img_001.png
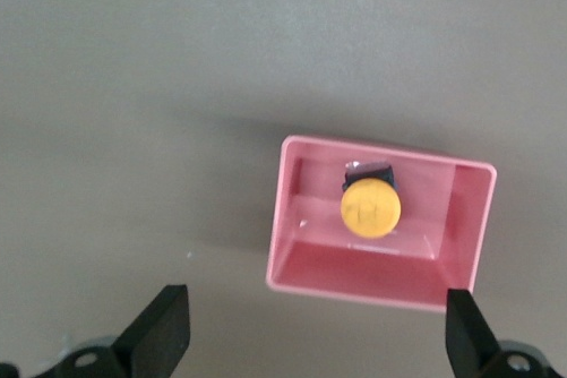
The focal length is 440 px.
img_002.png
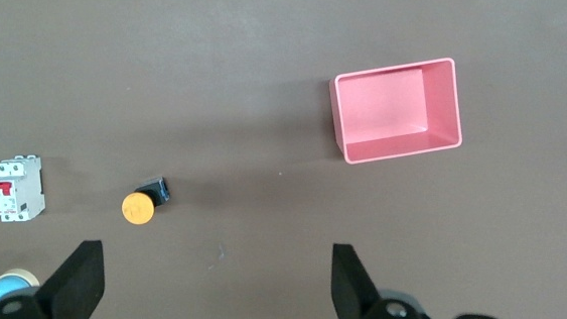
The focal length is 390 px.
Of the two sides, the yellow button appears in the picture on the left.
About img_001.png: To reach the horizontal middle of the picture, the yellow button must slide left.
